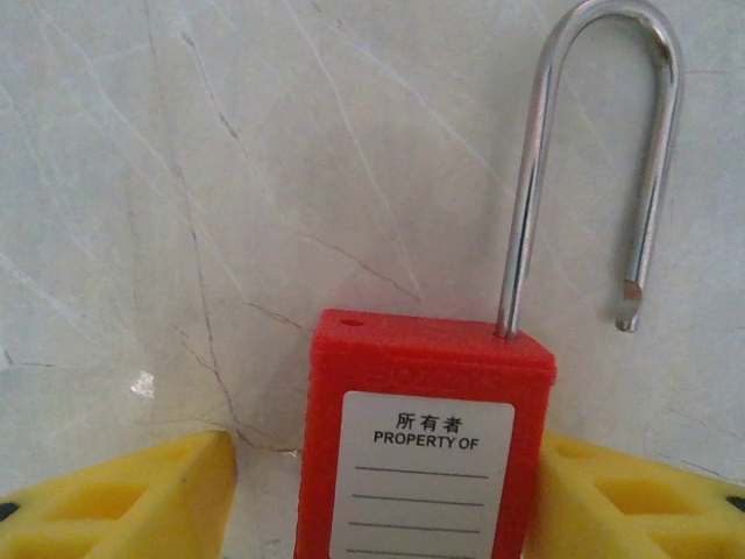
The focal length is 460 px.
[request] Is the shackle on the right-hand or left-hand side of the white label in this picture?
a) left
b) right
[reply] b)
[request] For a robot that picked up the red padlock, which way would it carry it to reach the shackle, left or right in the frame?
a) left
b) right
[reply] b)
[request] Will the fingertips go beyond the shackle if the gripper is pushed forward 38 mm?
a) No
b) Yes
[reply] b)
